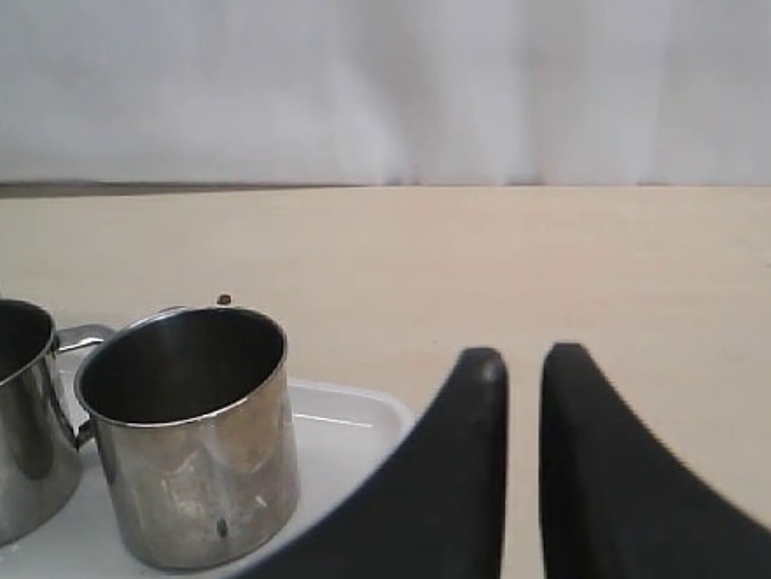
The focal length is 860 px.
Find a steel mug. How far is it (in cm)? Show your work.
Location: (9, 466)
Endpoints: (23, 303), (23, 534)
Apparent size = 534 - 303 = 231 px
Physical size: about 10.0 cm
Depth = focal length * physical size / apparent size = 860 * 10.0 / 231 = 37.2 cm
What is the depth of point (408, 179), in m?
0.726
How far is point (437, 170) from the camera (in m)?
0.722
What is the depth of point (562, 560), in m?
0.093
